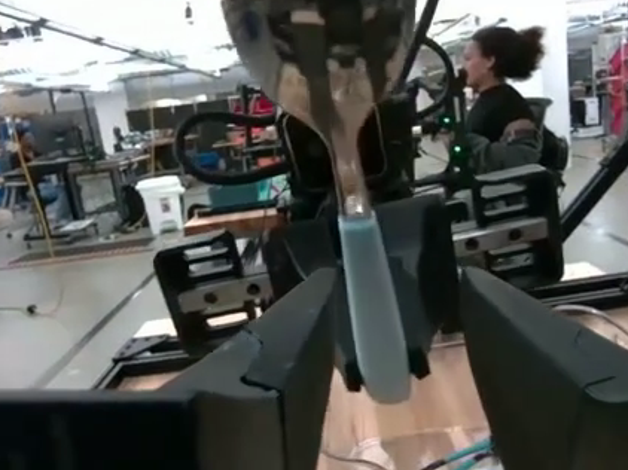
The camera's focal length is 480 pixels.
Does the extended centerline of the gripper come within 4.1 cm of the light-blue handle near [374, 316]?
=> yes
Tool tip moves 3 cm along its heading. Still short of the light-blue handle near [374, 316] afterwards?
=> no
